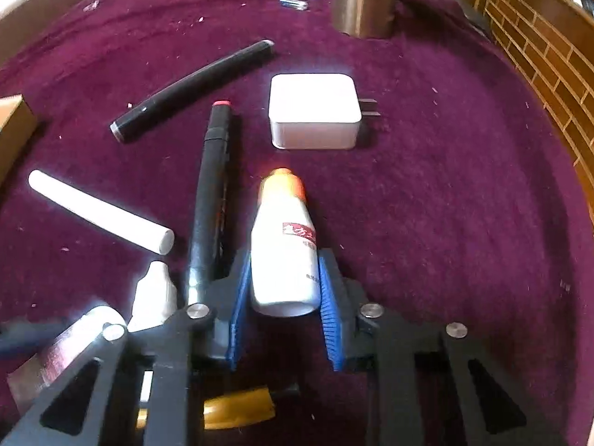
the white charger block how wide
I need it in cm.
5.2
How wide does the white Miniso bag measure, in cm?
not in view
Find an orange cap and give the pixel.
283,186
